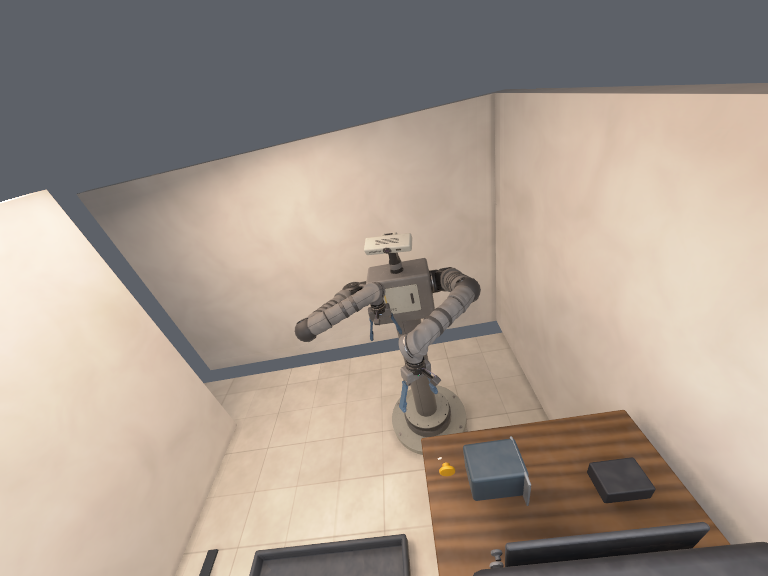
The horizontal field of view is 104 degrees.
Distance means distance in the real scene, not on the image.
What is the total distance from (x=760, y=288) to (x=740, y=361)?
0.636 feet

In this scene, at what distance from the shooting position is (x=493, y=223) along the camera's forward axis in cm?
239.0

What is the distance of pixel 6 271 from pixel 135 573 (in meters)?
1.589

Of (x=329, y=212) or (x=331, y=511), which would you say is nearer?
(x=331, y=511)

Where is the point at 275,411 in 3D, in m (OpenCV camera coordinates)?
(-0.928, 1.056, 2.581)

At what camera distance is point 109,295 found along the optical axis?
168.3 cm

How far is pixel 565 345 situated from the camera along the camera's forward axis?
5.270 ft

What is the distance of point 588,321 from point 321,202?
72.36 inches

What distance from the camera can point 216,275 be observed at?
8.477ft

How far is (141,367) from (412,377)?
173.5 centimetres

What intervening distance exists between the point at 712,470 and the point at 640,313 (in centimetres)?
46.8

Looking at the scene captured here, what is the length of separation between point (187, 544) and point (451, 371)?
2.106 m

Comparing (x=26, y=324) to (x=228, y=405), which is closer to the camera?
(x=26, y=324)

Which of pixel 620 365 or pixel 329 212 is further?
pixel 329 212

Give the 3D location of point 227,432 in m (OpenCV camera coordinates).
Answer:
(-1.251, 1.155, 2.413)

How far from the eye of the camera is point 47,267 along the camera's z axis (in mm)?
1419

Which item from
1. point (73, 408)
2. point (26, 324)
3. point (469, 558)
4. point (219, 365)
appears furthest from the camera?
point (219, 365)

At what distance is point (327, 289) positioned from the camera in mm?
2689

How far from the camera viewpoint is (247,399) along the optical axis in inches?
108.66

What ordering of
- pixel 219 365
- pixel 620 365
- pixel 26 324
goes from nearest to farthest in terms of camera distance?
pixel 620 365
pixel 26 324
pixel 219 365

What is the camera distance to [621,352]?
1161 millimetres

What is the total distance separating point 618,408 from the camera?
1247 millimetres

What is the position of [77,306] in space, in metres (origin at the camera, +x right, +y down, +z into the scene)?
(-1.536, 0.093, 1.513)
